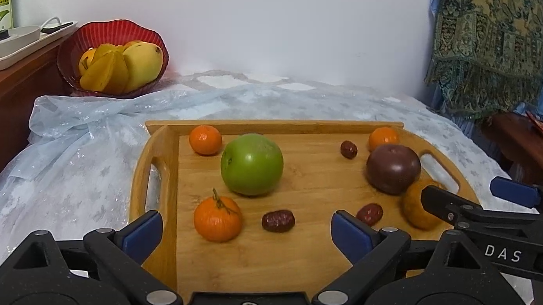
To fit around the green fruit at (x=251, y=163), the fingers should spread 5.8 centimeters.
Of the green fruit at (x=251, y=163) and the patterned cloth at (x=469, y=61), the shallower in depth is the green fruit.
Measured from the camera, the closer of the wooden tray at (x=321, y=183) and the red bowl at (x=116, y=32) is the wooden tray.
